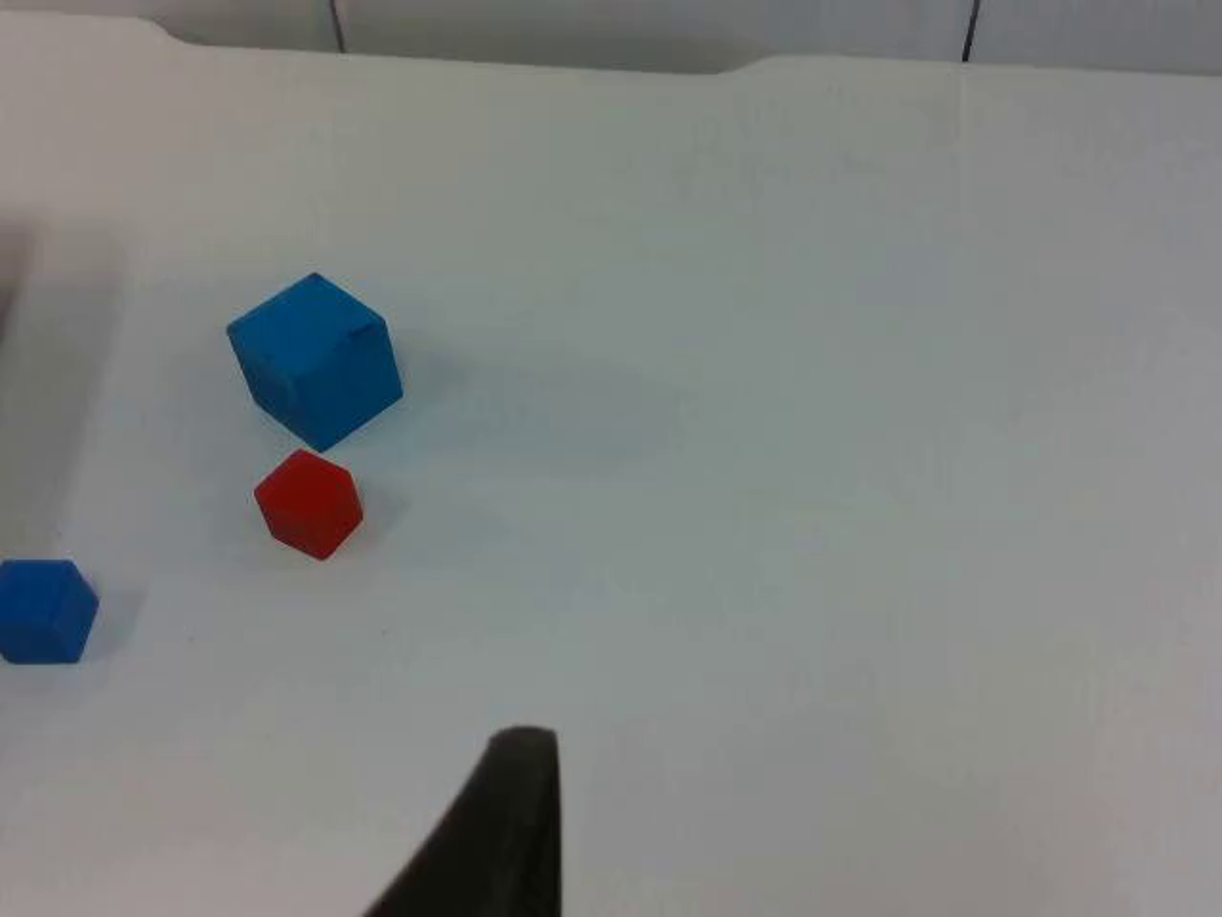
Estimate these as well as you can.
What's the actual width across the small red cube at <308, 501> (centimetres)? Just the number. 4
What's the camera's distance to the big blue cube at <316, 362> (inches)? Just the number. 19
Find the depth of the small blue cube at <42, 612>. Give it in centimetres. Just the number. 44
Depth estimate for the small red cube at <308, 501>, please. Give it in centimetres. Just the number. 47
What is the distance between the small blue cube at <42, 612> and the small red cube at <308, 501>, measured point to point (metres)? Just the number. 0.10
